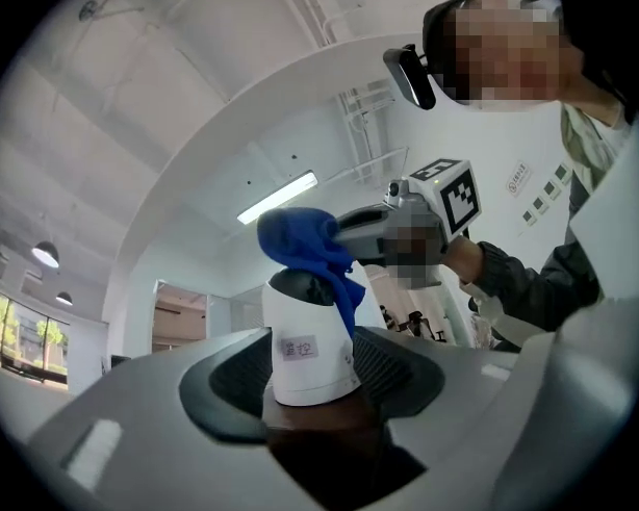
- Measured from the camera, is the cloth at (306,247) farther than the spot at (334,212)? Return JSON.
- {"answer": false}
